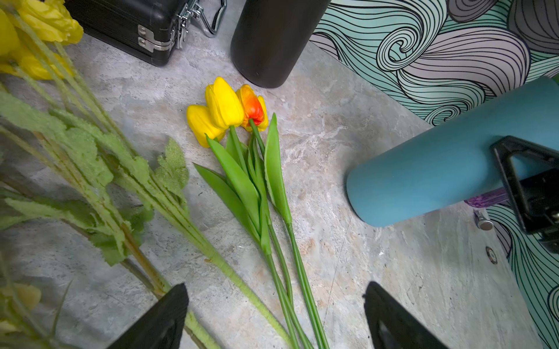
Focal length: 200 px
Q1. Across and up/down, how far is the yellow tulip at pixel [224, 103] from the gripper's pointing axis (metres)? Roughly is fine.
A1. left: 0.05 m, up: 0.06 m

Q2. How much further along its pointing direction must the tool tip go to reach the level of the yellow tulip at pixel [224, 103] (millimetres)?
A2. 140 mm

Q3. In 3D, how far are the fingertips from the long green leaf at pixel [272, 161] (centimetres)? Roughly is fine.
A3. 15 cm

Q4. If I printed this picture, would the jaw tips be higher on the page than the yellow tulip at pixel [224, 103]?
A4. no

